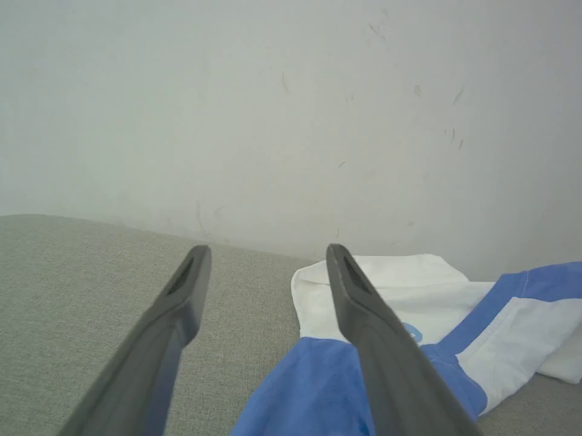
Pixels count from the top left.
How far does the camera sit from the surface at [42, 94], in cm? 47.0 centimetres
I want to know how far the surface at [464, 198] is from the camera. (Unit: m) 0.533 metres
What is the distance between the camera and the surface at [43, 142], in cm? 50.6 centimetres
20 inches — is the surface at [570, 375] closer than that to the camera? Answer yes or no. Yes
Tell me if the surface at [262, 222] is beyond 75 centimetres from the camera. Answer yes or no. No
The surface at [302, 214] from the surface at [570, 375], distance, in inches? 15.7 inches
